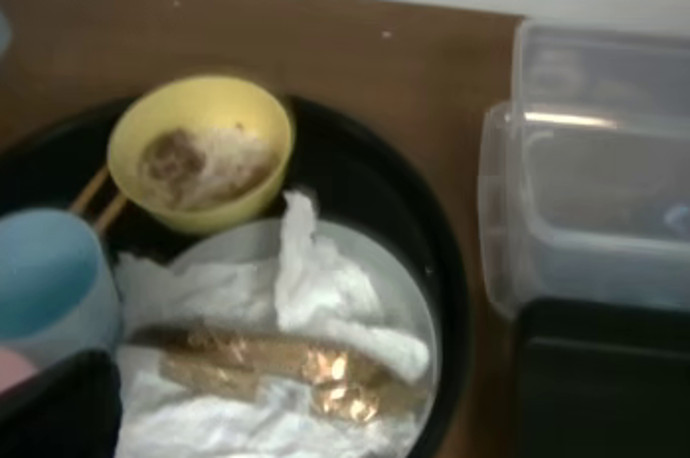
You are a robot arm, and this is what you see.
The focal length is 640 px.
Operator: A crop window starts centred on the image; to move it farther from the blue cup, should it slide right or left?
Robot: right
Operator: To push the blue cup aside, should the gripper travel along the left or right part of the frame?
Robot: left
Operator: Is the bowl at (x=210, y=101) neither left of the centre nor in the exact middle of the photo?
Robot: no
